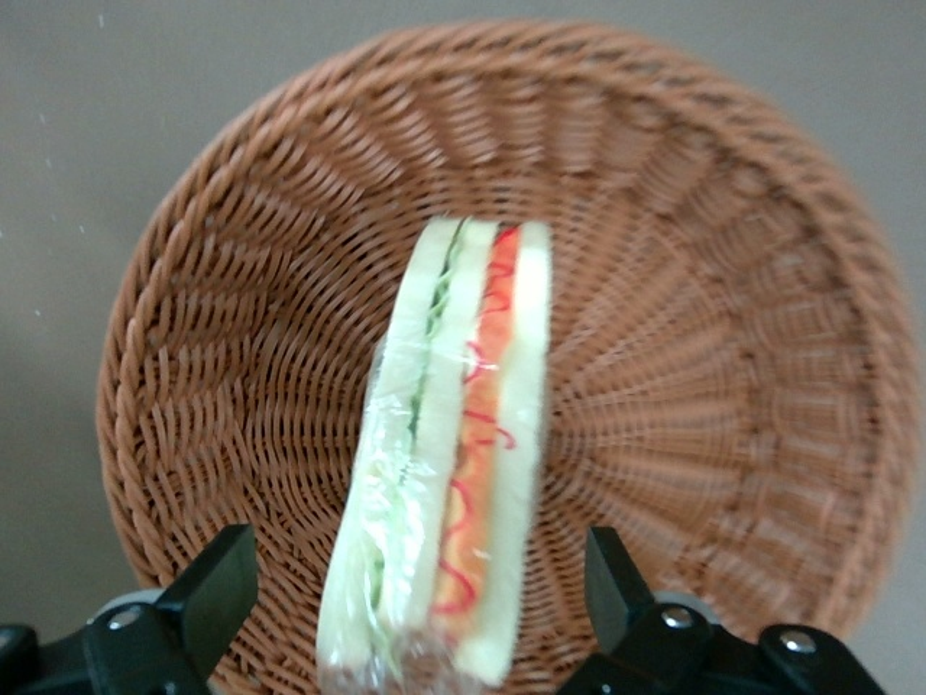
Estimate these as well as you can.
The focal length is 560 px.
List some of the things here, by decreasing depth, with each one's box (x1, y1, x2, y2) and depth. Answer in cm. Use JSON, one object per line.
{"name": "brown wicker basket", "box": [98, 22, 917, 694], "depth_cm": 23.7}
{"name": "wrapped sandwich", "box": [317, 219, 551, 695], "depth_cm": 14.0}

